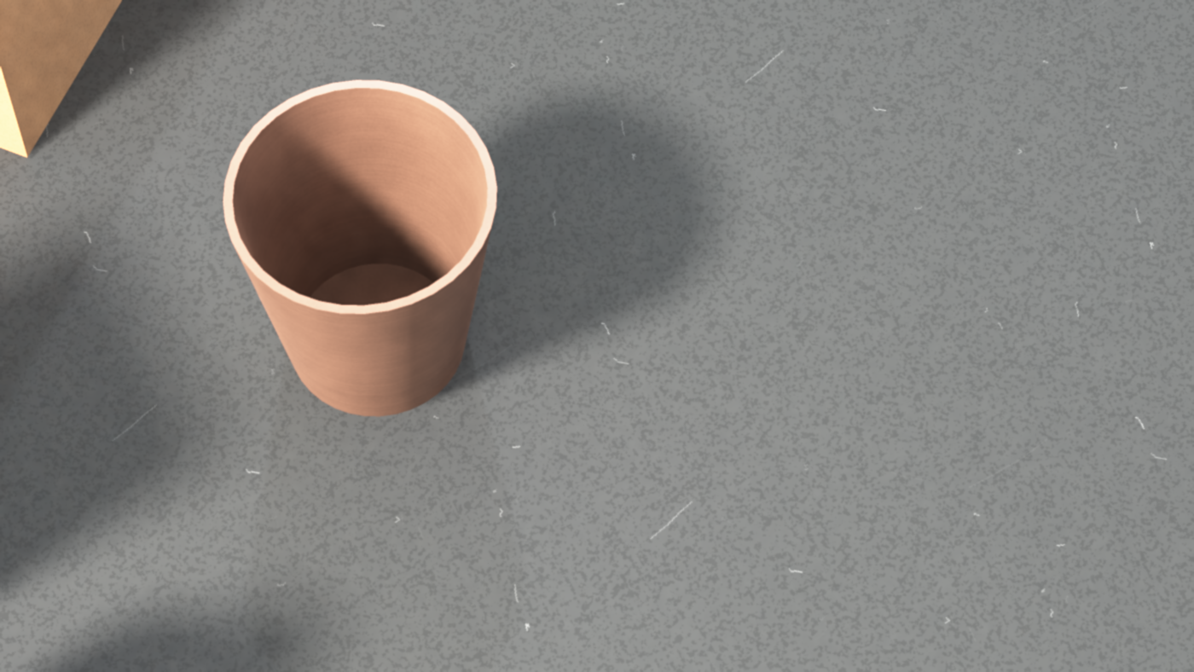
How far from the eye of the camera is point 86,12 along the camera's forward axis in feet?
3.685

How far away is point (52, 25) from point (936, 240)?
12.96 inches

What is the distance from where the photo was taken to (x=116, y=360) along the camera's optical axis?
1.078m

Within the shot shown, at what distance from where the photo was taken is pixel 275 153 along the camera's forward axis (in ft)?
3.353

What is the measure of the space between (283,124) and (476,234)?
74 millimetres

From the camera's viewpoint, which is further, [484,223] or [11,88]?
[11,88]

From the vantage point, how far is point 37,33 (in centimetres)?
108.7

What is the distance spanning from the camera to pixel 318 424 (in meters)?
1.067

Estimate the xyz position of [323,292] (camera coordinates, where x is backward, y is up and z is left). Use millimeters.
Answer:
(-1087, 16, 98)

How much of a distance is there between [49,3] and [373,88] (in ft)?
0.475

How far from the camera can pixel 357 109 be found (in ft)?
3.365

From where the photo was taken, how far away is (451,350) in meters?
1.045

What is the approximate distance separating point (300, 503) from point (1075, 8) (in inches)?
13.86

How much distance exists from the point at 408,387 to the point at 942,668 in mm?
206

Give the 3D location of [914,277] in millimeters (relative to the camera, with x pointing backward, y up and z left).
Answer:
(-1096, 21, -115)

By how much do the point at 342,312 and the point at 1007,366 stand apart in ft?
0.822

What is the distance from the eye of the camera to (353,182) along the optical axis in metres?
1.055

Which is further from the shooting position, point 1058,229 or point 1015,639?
point 1058,229

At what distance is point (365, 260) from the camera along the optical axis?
109.1cm

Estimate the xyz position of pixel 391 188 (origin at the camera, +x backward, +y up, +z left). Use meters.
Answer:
(-1.058, 0.051, 0.071)

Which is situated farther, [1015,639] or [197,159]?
[197,159]
